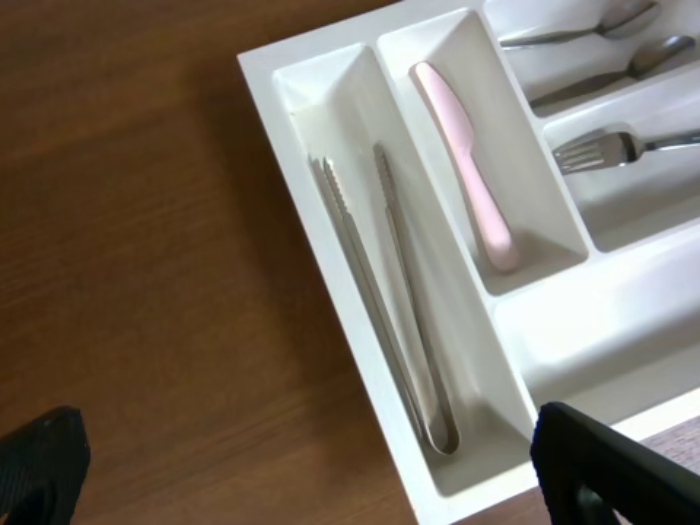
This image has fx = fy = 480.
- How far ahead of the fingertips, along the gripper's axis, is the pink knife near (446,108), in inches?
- 12.4 in.
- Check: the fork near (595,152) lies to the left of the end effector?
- No.
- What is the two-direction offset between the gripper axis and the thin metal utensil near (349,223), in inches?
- 1.1 in right; 2.3 in down.
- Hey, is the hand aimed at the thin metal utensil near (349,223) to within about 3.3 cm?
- No.
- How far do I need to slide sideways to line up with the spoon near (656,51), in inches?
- 10.9 in right.
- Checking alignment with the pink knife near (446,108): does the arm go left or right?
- Right.
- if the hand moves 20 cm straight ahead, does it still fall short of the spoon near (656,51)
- Yes.
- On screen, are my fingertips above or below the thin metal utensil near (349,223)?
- Below.
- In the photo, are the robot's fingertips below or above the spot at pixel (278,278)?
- Below.
